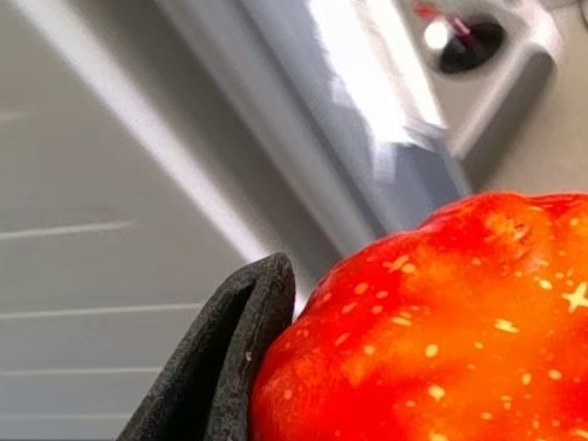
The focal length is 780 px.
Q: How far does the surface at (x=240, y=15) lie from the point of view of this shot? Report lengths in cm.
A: 23.3 centimetres.
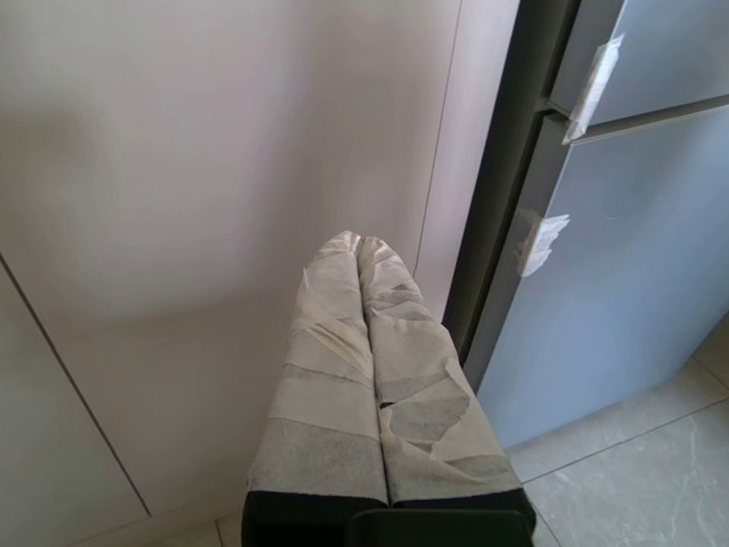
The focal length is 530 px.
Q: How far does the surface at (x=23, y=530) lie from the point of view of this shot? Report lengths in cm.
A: 74.9 centimetres.
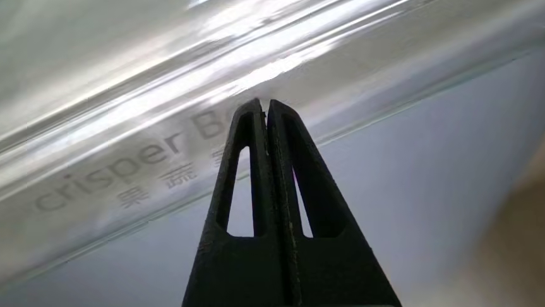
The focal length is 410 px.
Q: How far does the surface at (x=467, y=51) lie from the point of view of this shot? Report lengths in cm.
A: 29.1 centimetres.
